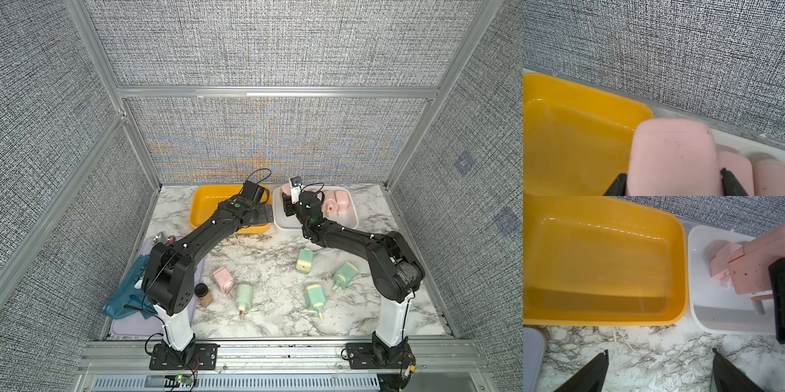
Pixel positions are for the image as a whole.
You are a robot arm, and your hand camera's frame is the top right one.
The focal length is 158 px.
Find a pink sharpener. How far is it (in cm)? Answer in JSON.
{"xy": [670, 143], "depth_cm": 8.6}
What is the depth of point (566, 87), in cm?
36.7
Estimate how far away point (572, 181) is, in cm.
28.2
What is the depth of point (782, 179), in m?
0.215
